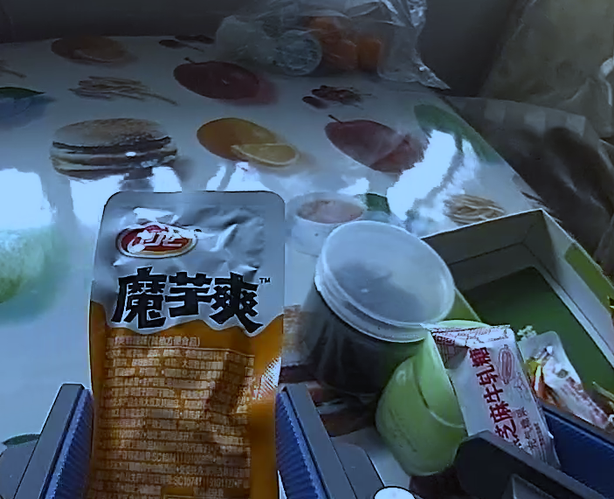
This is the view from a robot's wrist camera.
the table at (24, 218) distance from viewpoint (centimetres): 29.6
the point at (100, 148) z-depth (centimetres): 36.6
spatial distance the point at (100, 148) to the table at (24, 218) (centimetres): 9.2
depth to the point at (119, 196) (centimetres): 15.5
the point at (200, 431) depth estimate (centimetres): 11.9
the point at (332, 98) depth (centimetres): 51.7
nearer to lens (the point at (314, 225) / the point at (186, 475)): point at (186, 475)
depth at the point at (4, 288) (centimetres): 25.5
